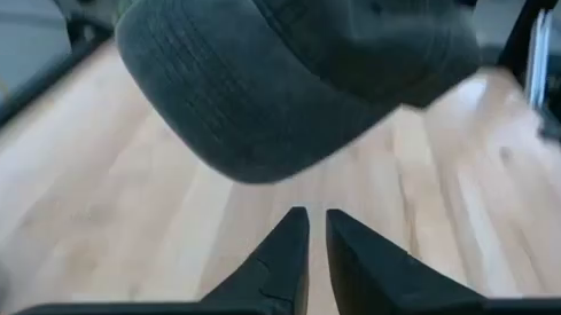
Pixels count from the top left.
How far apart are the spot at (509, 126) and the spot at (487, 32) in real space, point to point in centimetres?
Roughly 31.0 centimetres
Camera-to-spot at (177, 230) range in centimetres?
Roughly 36.0 centimetres
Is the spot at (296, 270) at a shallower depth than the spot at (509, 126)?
Yes
